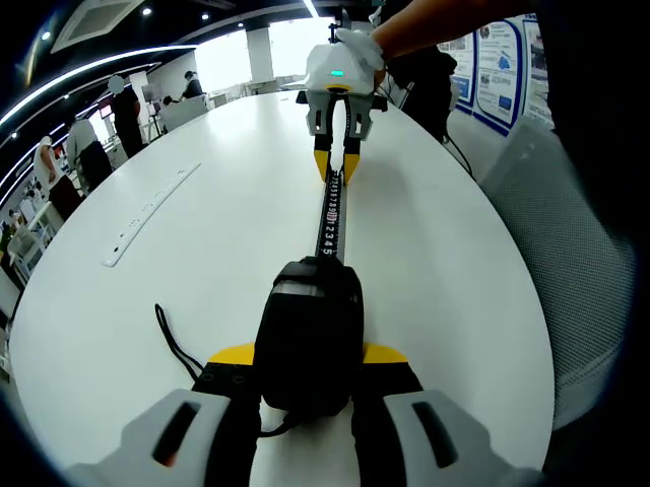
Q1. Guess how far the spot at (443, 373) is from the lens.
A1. 0.120 m

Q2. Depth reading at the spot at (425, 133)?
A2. 0.504 m

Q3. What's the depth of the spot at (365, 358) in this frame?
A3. 0.089 m

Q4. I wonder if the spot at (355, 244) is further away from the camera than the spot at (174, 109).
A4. no

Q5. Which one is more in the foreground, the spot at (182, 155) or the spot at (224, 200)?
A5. the spot at (224, 200)

